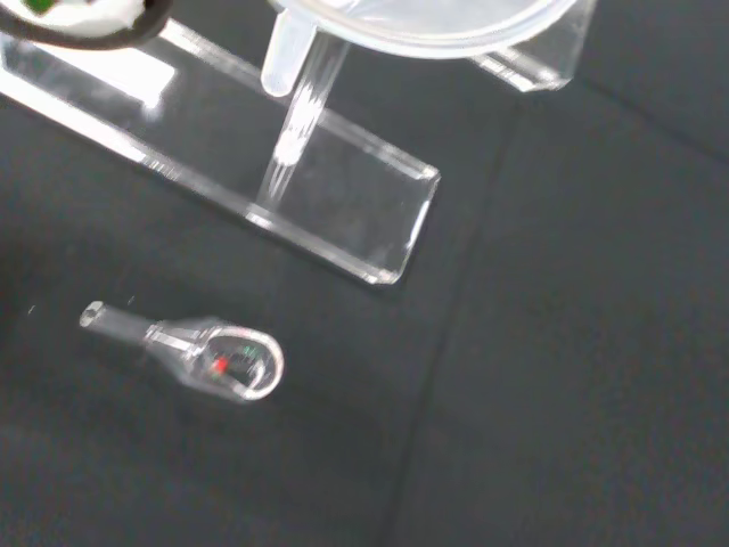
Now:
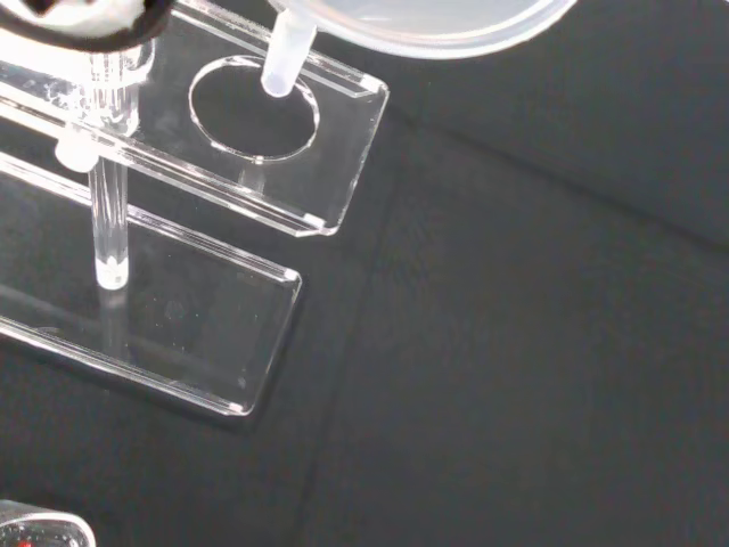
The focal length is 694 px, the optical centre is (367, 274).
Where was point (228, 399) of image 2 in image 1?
[377, 269]
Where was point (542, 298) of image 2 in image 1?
[644, 221]
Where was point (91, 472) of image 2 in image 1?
[270, 311]
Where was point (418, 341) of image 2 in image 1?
[536, 244]
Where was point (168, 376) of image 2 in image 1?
[328, 245]
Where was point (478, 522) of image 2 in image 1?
[584, 399]
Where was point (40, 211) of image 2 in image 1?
[223, 92]
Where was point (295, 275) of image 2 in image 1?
[433, 173]
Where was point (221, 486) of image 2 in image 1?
[373, 338]
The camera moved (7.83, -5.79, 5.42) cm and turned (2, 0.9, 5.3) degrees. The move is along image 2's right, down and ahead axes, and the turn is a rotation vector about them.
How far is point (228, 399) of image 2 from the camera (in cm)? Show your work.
In image 1: (377, 269)
Lens distortion: small
With the camera's turn undone = (377, 269) rotated by (-2, -0.9, -5.3) degrees = (367, 293)
Shift in x = 367 - 228 = 139 px
Pixels from centre = 367 - 367 = 0 px
Depth = (focal length * move right - pixels from centre * move ahead) / shift = (694 * 7.83 - 0 * 5.42) / 139 = (5434.02 - 0) / 139 = 5434.02 / 139 = 39.1 cm
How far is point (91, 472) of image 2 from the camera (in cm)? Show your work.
In image 1: (270, 311)
Lens distortion: small
With the camera's turn undone = (270, 311) rotated by (-2, -0.9, -5.3) degrees = (264, 345)
Shift in x = 264 - 91 = 173 px
Pixels from centre = 264 - 367 = -103 px
Depth = (focal length * move right - pixels from centre * move ahead) / shift = (694 * 7.83 - (-103) * 5.42) / 173 = (5434.02 - (-558.26)) / 173 = 5992.28 / 173 = 34.6 cm
